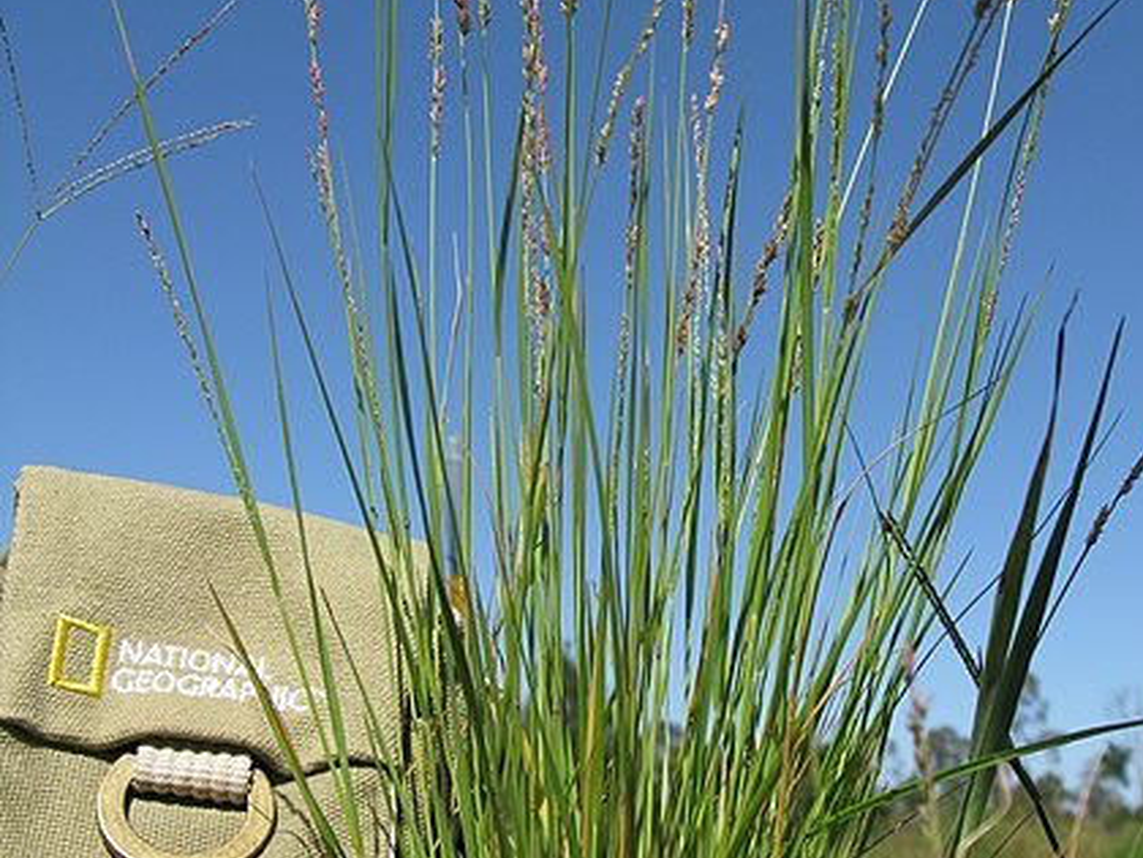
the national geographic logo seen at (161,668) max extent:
7.0 centimeters
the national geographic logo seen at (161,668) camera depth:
60.5 centimeters
